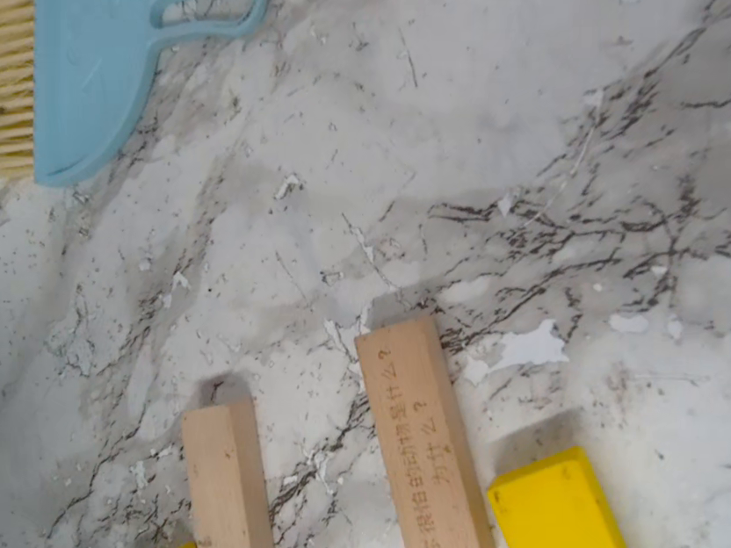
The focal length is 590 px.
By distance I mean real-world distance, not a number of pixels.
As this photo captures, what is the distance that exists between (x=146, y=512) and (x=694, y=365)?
217 millimetres

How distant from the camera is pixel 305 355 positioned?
22.1cm

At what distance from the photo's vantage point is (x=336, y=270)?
0.216 metres

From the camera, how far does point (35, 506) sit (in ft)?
0.911

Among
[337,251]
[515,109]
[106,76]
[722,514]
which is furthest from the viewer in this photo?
[106,76]

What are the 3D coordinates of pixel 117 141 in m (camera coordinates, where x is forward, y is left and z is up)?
(0.257, 0.106, 0.053)

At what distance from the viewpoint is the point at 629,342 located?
0.567 ft

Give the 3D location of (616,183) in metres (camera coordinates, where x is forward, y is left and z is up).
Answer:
(0.176, -0.075, 0.025)

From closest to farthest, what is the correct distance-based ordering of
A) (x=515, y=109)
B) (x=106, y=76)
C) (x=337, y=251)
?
(x=515, y=109) < (x=337, y=251) < (x=106, y=76)

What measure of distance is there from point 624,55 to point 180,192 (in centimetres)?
17.1

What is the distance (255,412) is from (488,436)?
0.091 meters

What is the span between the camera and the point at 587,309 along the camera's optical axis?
178 mm

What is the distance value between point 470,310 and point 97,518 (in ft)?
0.623

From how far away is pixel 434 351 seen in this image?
188mm

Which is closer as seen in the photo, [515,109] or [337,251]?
[515,109]

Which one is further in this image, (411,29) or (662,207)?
(411,29)

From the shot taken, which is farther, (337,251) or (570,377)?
(337,251)

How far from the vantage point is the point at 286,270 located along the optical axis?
22.4cm

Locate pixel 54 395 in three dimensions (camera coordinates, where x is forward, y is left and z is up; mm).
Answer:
(274, 143, -52)

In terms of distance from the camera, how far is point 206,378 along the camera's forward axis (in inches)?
9.41

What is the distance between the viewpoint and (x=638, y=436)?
171mm

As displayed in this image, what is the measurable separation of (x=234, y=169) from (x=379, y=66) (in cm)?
6.9

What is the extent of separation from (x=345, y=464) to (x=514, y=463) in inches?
2.41
